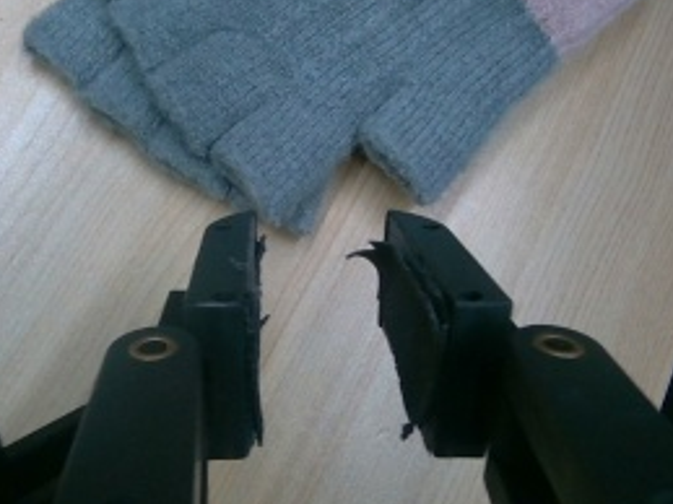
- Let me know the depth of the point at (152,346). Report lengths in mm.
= 72
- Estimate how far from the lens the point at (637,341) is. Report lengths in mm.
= 178
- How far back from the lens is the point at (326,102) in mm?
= 160
